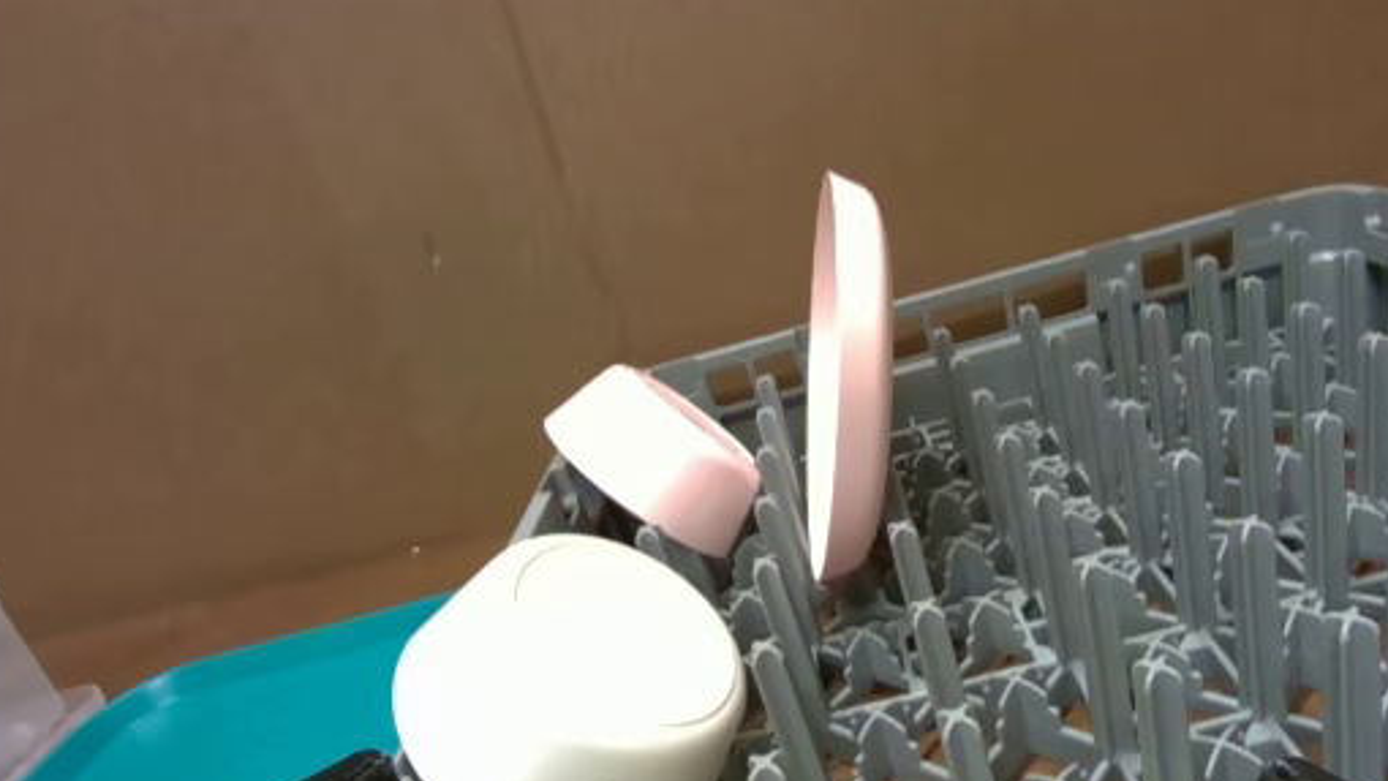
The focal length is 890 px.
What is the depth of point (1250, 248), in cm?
53.9
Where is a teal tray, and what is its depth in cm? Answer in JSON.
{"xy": [268, 711], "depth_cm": 51.3}
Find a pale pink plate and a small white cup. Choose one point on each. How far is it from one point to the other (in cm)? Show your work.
Pale pink plate: pixel (853, 289), depth: about 33.3 cm
Small white cup: pixel (570, 670), depth: about 27.4 cm
Gap in the image plane: about 15.8 cm
Depth gap = 33.3 - 27.4 = 5.9 cm
Straight-line distance = sqrt(gap in the image plane^2 + depth gap^2) = sqrt(15.8^2 + 5.9^2) = 16.9 cm
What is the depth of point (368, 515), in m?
0.662
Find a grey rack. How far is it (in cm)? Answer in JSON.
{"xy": [1109, 526], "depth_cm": 43.7}
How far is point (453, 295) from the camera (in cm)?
58.5
